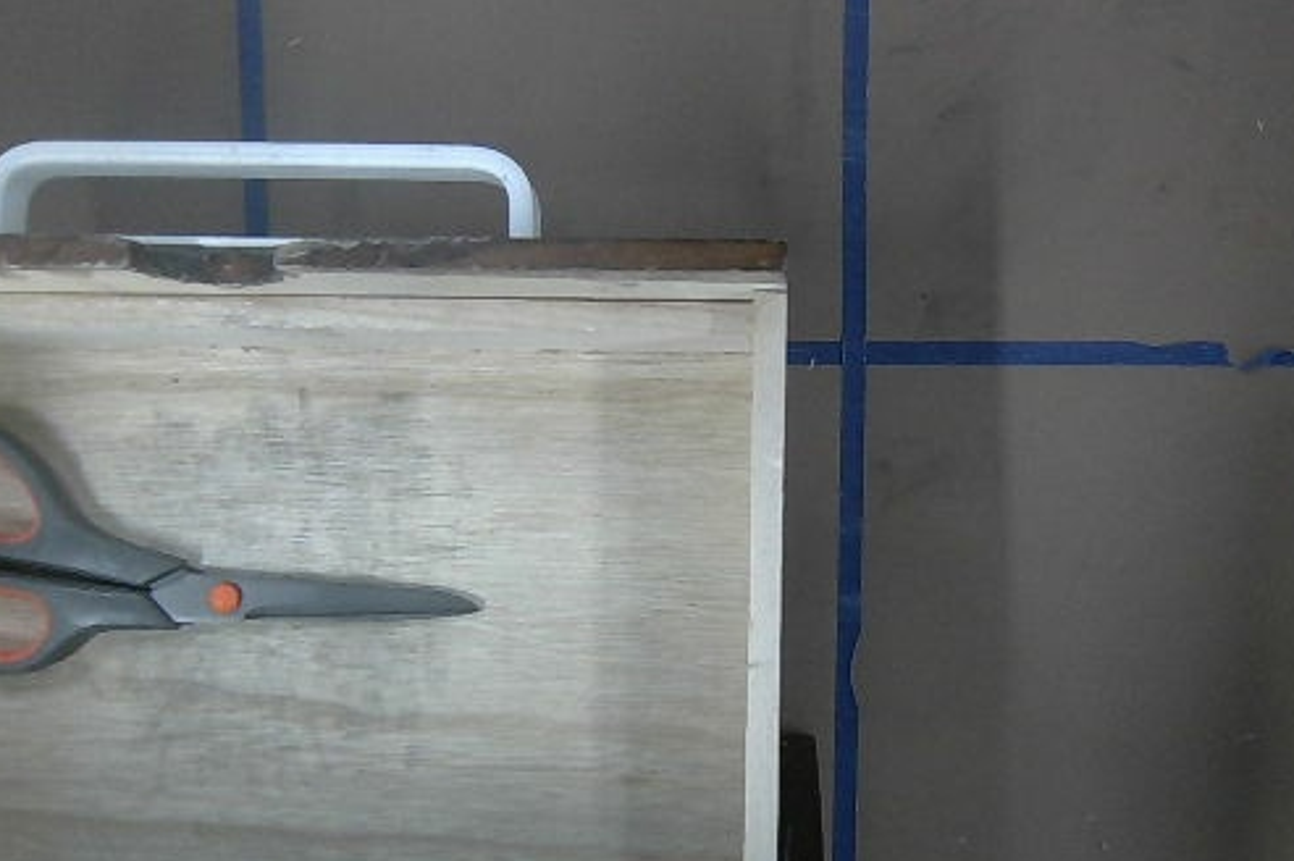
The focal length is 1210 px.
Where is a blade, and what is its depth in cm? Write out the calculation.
Position in the image: (200, 597)
Opposite edges: (153, 597), (468, 597)
Size in pixels = 468 - 153 = 315 px
Actual size: about 10.0 cm
Distance from the camera = focal length * actual size / size in pixels = 1210 * 10.0 / 315 = 38.4 cm
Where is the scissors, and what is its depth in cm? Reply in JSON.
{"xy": [38, 578], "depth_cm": 38.9}
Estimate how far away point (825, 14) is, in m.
0.485
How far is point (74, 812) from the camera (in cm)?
40.2
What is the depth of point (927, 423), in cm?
50.6
